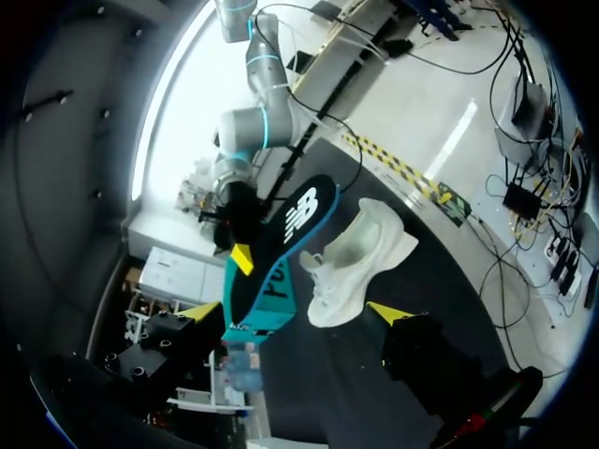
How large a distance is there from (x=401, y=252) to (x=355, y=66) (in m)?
3.336

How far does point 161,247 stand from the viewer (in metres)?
3.094

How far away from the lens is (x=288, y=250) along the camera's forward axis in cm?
19.8

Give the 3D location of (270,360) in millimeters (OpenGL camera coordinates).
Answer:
(-94, -451, -570)

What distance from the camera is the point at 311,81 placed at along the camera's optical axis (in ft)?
7.779

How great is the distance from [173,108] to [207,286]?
9.940ft

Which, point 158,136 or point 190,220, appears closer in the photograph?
point 158,136

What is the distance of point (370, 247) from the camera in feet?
1.065

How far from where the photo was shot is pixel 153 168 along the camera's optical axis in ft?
9.079

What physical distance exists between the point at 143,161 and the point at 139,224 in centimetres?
130.1

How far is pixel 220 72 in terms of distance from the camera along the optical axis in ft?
6.616

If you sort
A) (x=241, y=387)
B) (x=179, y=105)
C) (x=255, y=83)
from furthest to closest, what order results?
(x=179, y=105)
(x=241, y=387)
(x=255, y=83)

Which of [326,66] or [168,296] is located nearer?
[326,66]

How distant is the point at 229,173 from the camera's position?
1.198 ft

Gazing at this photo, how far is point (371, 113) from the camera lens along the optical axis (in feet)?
5.904

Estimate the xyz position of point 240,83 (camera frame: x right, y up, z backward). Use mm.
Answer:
(-821, 2096, -2186)

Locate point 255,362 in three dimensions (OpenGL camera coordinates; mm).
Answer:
(-524, -1648, -2016)

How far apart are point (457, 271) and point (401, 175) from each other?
128.0cm

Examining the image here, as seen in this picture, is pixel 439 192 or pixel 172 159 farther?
pixel 172 159

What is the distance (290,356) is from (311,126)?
3199 millimetres

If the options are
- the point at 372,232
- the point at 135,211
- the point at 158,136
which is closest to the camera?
the point at 372,232

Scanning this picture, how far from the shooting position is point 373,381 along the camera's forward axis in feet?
0.845

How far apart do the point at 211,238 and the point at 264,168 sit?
170.2 centimetres
